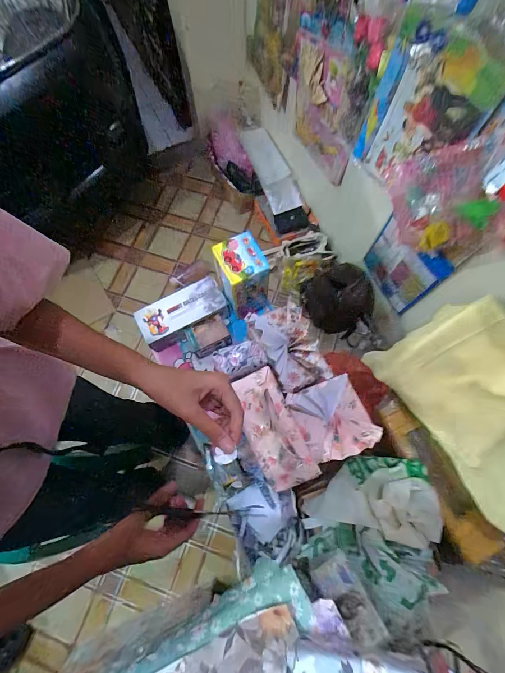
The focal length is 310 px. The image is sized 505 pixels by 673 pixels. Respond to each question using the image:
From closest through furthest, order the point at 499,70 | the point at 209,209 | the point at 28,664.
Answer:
the point at 499,70, the point at 28,664, the point at 209,209

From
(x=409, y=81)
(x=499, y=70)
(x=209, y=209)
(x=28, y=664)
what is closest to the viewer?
(x=499, y=70)

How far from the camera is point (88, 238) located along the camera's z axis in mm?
1410

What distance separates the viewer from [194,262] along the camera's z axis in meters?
1.443

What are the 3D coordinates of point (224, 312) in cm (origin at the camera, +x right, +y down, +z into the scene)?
(-7.2, -6.3, 81.5)

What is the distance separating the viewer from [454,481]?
2.235 feet

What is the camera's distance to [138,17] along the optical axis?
1131mm

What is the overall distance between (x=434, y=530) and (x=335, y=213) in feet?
3.408

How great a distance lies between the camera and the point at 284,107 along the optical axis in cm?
115.5

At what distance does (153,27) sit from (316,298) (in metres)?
1.163

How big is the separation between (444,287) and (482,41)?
52.2cm

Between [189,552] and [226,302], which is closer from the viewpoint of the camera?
[226,302]

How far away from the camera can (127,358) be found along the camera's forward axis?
0.338 meters

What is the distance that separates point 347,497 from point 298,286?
87.0cm

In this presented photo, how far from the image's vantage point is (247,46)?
45.72 inches

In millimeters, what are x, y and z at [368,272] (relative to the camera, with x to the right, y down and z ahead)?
(428, -235, 1160)

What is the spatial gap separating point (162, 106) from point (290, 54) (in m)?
0.724

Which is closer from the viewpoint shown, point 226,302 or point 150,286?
point 226,302

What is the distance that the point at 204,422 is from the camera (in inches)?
12.46

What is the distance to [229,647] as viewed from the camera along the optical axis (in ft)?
0.946

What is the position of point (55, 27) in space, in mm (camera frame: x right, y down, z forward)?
(-515, -808, 820)

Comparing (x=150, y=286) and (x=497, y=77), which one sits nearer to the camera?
(x=497, y=77)

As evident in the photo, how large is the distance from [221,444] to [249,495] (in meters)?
0.673
